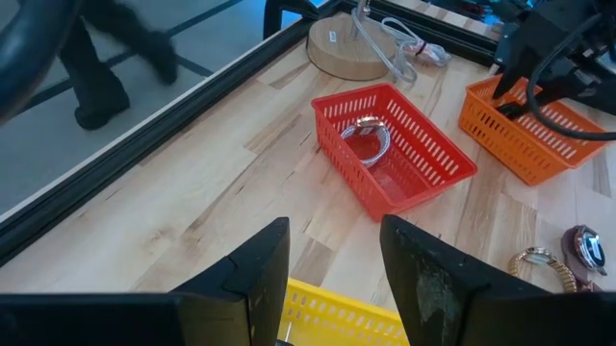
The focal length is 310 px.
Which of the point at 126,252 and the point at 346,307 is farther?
the point at 126,252

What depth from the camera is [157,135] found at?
1.118 feet

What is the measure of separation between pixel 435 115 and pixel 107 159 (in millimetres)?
414

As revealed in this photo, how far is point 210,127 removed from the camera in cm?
37.6

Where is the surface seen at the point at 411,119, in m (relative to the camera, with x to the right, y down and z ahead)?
(0.118, -0.066, 0.363)

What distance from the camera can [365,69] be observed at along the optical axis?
465 millimetres

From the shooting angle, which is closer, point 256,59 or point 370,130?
point 370,130

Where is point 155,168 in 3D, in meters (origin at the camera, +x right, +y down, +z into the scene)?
(-0.164, -0.008, 0.328)

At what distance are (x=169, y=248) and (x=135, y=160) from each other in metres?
0.112

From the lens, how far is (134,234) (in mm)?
280

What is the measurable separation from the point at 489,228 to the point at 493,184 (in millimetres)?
69

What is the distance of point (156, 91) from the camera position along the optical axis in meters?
1.704

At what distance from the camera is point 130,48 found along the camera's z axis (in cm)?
193.5

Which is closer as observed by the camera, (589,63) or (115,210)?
(115,210)

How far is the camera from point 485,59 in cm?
55.2

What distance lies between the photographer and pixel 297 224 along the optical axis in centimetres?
30.8

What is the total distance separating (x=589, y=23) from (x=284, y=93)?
32.7 centimetres

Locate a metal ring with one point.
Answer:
(369, 135)
